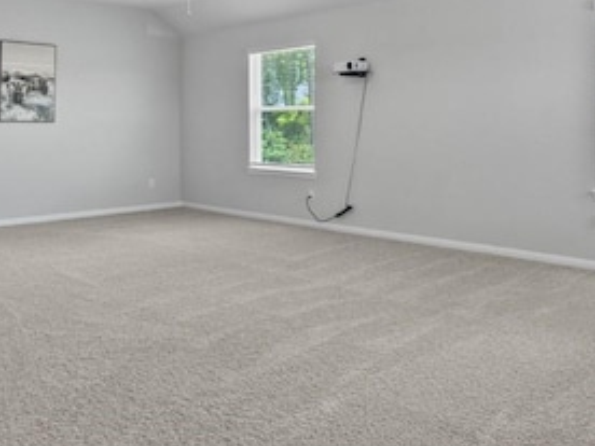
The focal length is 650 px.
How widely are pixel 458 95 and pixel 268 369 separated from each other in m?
3.63

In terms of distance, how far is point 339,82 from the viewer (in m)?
7.09

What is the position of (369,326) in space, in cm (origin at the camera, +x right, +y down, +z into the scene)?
(44, 59, 391)

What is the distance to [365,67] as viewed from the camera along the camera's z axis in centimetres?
663

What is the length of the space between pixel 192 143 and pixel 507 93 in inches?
198

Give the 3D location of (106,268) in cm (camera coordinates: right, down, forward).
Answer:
(-156, 34, 561)

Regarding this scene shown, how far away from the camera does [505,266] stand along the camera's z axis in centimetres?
538

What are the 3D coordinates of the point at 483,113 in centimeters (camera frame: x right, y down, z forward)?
(171, -101, 574)

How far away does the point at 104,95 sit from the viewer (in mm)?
8691

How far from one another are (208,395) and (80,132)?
20.8ft

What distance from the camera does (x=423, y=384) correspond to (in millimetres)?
3045

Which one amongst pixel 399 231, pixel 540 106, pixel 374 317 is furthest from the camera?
pixel 399 231

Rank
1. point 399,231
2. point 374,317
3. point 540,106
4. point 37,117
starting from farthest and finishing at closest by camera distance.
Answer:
point 37,117 > point 399,231 > point 540,106 > point 374,317

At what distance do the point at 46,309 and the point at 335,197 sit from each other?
12.0ft

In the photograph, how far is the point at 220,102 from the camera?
28.6 feet

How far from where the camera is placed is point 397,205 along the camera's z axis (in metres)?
6.65

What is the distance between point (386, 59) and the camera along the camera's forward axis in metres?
6.55

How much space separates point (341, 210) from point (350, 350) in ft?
12.5

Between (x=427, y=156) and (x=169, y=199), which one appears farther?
(x=169, y=199)

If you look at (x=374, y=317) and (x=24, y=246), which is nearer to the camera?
(x=374, y=317)

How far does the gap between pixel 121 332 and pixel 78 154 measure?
5.23m

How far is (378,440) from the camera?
2547 millimetres

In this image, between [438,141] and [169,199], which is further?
[169,199]
